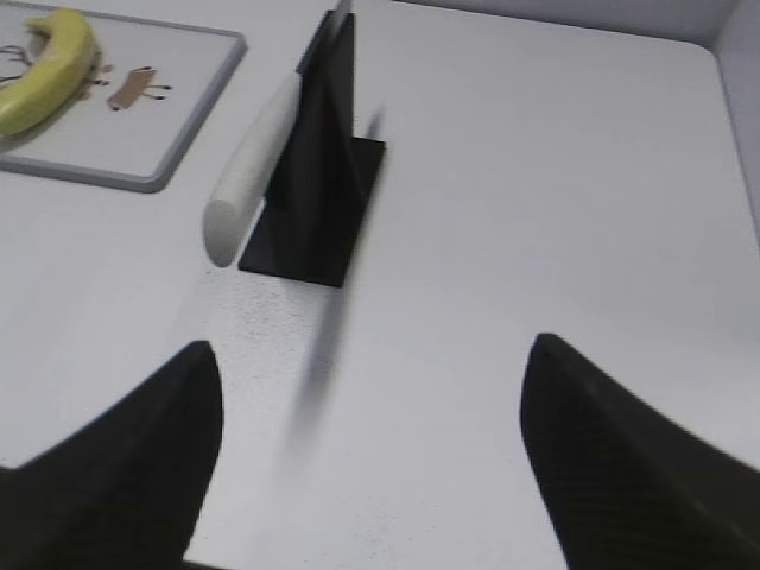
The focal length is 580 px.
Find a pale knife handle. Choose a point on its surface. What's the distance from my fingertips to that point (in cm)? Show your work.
Where the fingertips would meet: at (376, 385), depth ≈ 12.1 cm
Pale knife handle: at (241, 187), depth ≈ 26.9 cm
Forward = object depth − fingertip depth = 26.9 − 12.1 = 14.8 cm
Right of the fingertips ≈ -6.4 cm
Down from the fingertips ≈ -6.1 cm
Straight-line distance = √(forward² + right² + down²) = √(14.8² + (-6.4)² + (-6.1)²) = 17.2 cm
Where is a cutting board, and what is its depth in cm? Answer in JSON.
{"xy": [122, 133], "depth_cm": 49.2}
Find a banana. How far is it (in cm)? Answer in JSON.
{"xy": [59, 71], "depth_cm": 49.5}
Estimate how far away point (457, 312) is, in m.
0.403
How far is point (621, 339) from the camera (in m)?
0.396
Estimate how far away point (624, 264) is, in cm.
43.5
